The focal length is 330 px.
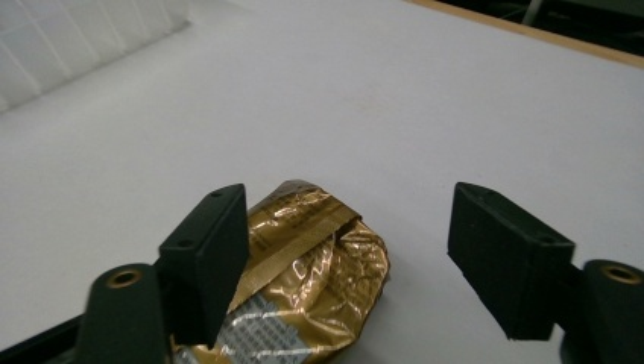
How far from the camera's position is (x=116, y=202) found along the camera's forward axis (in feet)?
0.66

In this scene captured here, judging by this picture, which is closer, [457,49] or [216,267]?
[216,267]

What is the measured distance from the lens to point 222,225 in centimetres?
7.8

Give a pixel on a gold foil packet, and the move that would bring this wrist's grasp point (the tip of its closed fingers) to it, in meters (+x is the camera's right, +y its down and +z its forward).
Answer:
[304, 279], offset (-0.016, 0.034, 0.024)

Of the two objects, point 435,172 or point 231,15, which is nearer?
point 435,172

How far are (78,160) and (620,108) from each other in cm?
39.2

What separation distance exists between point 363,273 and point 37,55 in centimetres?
29.2

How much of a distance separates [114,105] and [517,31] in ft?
1.33

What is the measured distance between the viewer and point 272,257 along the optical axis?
0.463 feet

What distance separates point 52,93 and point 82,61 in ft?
0.12

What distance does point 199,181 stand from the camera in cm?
21.0

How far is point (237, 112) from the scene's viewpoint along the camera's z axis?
0.25 m

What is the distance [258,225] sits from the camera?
155 mm

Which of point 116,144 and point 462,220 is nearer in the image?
point 462,220

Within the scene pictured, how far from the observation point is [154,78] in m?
0.28

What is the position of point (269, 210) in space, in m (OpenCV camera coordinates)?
(-0.025, 0.014, 0.162)

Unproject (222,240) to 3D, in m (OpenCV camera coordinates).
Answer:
(-0.023, 0.014, 0.077)

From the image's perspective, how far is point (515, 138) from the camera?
22.9 centimetres
